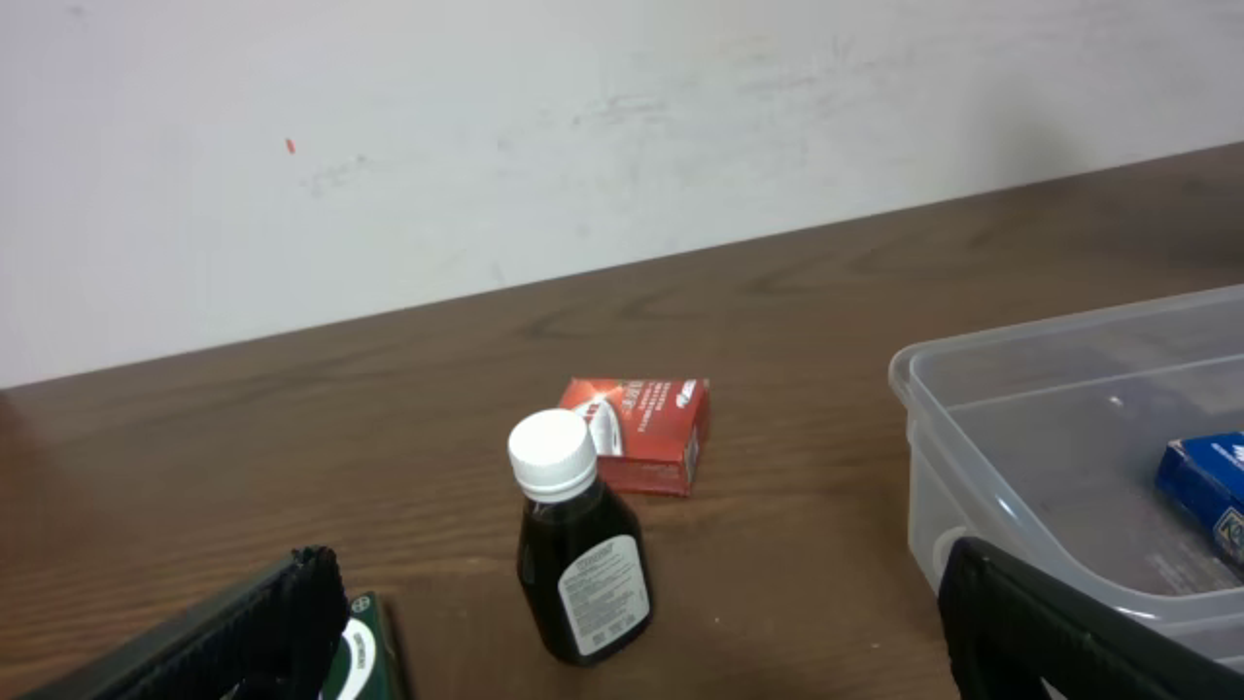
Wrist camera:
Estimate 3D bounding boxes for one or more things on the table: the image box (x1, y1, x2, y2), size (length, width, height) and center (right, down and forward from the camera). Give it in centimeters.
dark bottle with white cap: [509, 408, 653, 665], [3.9, 3.4, 11.0], [-1.6, 8.2, 24.4] cm

